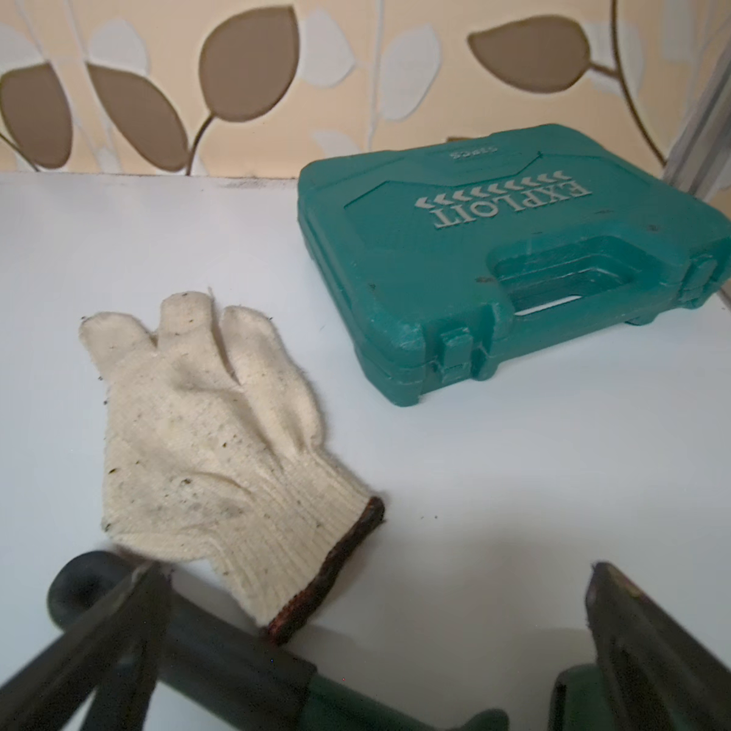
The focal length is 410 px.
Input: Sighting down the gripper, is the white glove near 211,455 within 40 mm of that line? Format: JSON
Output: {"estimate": false}
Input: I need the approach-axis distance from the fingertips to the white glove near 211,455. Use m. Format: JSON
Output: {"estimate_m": 0.090}
